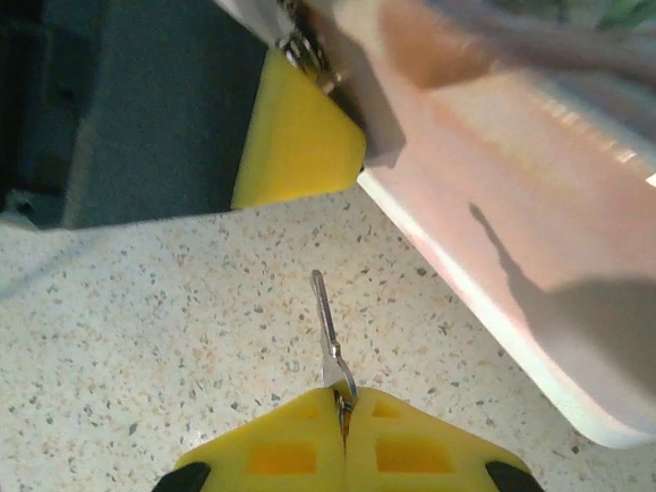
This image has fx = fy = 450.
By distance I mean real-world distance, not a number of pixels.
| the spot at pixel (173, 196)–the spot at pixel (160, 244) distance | 5.6 in |
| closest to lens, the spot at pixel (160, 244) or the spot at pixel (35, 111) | The spot at pixel (35, 111) |
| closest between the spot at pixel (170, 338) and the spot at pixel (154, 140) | The spot at pixel (154, 140) |
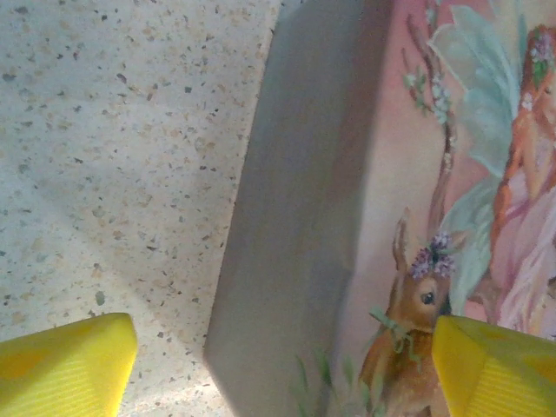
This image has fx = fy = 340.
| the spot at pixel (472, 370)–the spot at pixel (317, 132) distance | 3.0 in |
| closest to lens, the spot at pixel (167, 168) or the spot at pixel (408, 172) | The spot at pixel (408, 172) |
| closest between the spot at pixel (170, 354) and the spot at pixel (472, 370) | The spot at pixel (472, 370) |
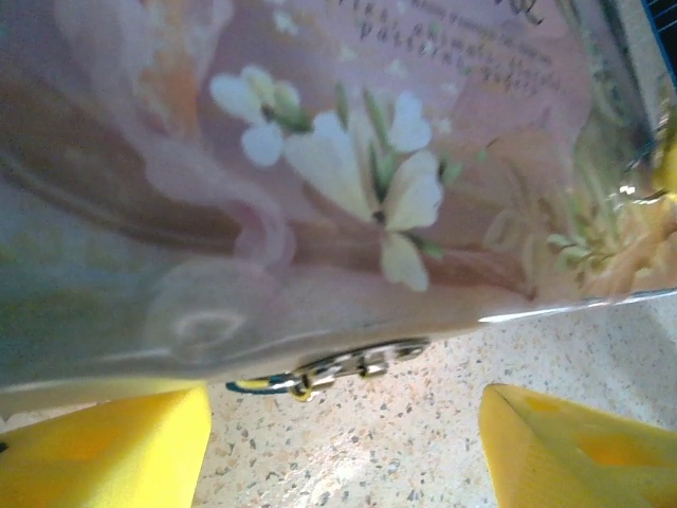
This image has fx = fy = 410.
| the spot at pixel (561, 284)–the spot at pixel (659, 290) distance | 2.0 in |
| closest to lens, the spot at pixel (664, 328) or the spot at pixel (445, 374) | The spot at pixel (445, 374) |
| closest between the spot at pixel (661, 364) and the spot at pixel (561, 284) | The spot at pixel (561, 284) |
